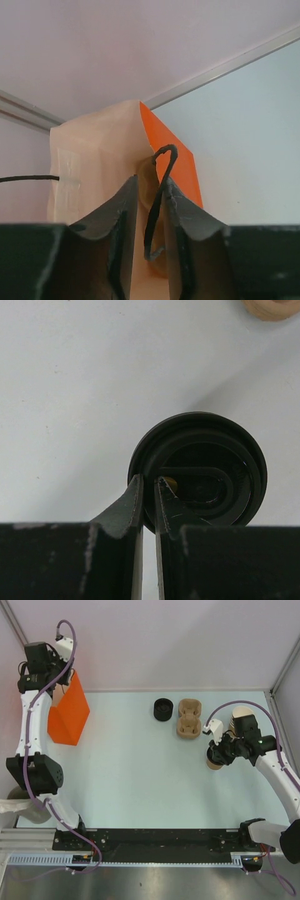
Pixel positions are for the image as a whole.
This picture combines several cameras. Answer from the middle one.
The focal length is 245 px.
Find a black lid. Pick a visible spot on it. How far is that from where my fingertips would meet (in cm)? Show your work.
Where the fingertips would meet: at (149, 479), depth ≈ 14.9 cm
Black lid: at (211, 462), depth ≈ 14.7 cm
Ahead = object depth - fingertip depth = 14.7 - 14.9 = -0.2 cm
Right of the fingertips ≈ 3.7 cm
Down from the fingertips ≈ -1.0 cm
Distance = √(ahead² + right² + down²) = √((-0.2)² + 3.7² + (-1.0)²) = 3.8 cm
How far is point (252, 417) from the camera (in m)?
0.296
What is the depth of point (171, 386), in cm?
28.7
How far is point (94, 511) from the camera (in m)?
0.311
